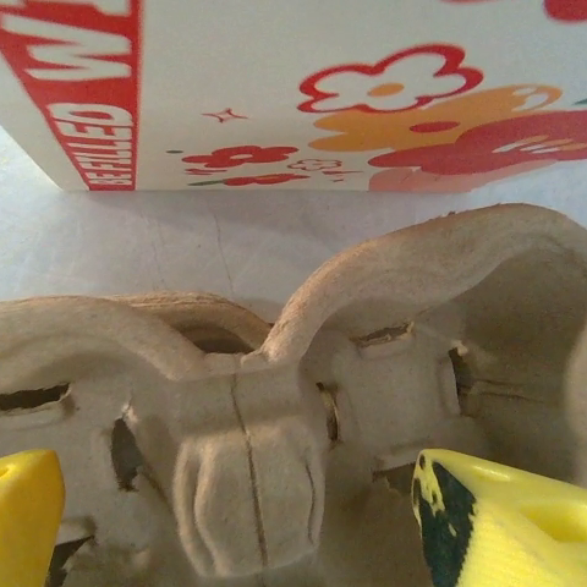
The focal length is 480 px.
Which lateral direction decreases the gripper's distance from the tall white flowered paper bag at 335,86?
Right.
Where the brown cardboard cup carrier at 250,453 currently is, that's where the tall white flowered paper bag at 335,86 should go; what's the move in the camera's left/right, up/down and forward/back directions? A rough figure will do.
Left: 0.02m, then down: 0.07m, then forward: 0.02m.
